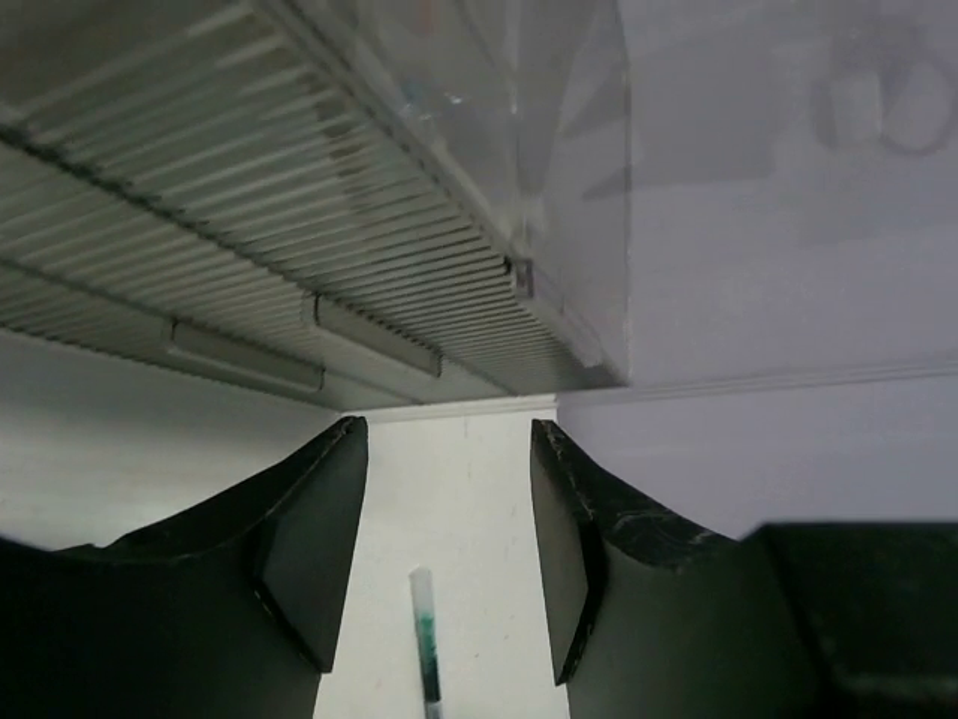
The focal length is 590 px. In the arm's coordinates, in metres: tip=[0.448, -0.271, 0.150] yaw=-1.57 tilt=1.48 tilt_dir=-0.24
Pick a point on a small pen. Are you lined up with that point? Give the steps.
Small pen: pixel (428, 659)
Where the gripper would land if lowered straight down: (88, 475)
Error right in the image ≈ 0.249 m
Error up in the image ≈ -0.062 m
Image right, in the arm's axes = (cos(yaw), sin(yaw)) = (cos(-1.57), sin(-1.57)) = (0.001, -1.000)
Image up, in the arm's axes = (-sin(yaw), cos(yaw)) = (1.000, 0.001)
Move = error right * image right + error up * image up = 0.249 * (0.001, -1.000) + (-0.062) * (1.000, 0.001) = (-0.062, -0.249) m
Goal = tip + move = (0.448, -0.271) + (-0.062, -0.249) = (0.386, -0.520) m
Distance to move = sqrt((-0.062)^2 + (-0.249)^2) = 0.257 m
Lined up (within 0.02 m)? 0.257 >= 0.02, so no
